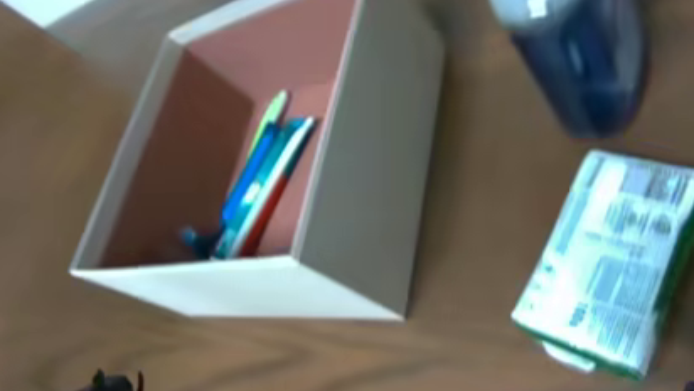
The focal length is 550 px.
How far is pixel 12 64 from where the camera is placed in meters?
0.936

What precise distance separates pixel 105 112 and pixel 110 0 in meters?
0.254

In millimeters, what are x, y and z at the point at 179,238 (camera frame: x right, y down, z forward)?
(-117, 31, 398)

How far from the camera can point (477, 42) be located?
14.07 inches

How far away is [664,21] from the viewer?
280mm

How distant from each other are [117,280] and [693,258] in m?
0.306

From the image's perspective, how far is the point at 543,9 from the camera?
0.216m

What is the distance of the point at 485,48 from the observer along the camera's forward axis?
351 millimetres

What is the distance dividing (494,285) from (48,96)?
750mm

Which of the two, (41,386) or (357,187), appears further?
(41,386)

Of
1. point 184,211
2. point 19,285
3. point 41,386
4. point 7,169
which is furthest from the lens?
point 7,169

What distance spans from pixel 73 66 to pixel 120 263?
542mm

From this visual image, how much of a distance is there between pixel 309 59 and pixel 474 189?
175 millimetres

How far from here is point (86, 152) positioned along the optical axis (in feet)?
2.112

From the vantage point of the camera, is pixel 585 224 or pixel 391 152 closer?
pixel 585 224

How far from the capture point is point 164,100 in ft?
1.325

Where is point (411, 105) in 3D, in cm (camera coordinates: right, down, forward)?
(3.8, -5.2, 31.6)

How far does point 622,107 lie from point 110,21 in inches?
28.77

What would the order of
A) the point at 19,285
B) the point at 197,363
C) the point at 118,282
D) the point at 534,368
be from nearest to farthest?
1. the point at 534,368
2. the point at 118,282
3. the point at 197,363
4. the point at 19,285

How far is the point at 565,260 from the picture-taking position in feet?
0.737

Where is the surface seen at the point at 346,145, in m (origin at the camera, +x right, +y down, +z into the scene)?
(0.000, -0.023, 0.262)

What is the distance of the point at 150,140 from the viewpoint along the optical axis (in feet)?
1.286

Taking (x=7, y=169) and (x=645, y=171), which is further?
(x=7, y=169)
